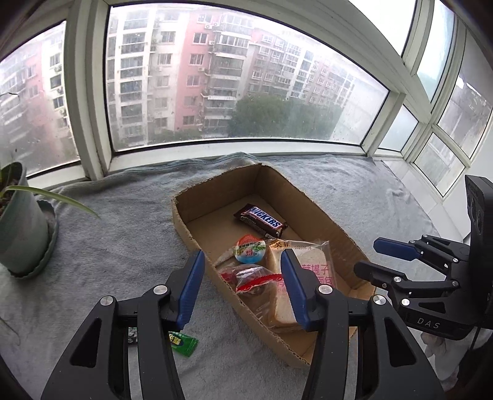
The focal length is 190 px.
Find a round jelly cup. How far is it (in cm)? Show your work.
Pixel: (250, 252)
Endpoints: (235, 244), (263, 257)
Apparent size = √((263 - 235)² + (257 - 244)²) = 31 px
Actual size ≈ 4.1 cm
Depth = focal length · actual size / apparent size = 190 · 4.1 / 31 = 25.1 cm
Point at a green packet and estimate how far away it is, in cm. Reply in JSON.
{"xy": [182, 342], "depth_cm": 15.9}
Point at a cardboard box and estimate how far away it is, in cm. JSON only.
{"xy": [311, 203], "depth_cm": 26.8}
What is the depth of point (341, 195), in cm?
41.1
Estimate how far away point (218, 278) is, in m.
0.170
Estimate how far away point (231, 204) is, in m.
0.308
